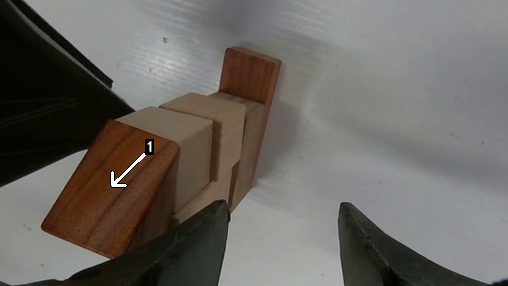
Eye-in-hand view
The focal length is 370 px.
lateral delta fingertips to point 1 left: 5.5 cm
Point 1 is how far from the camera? 12.1 cm
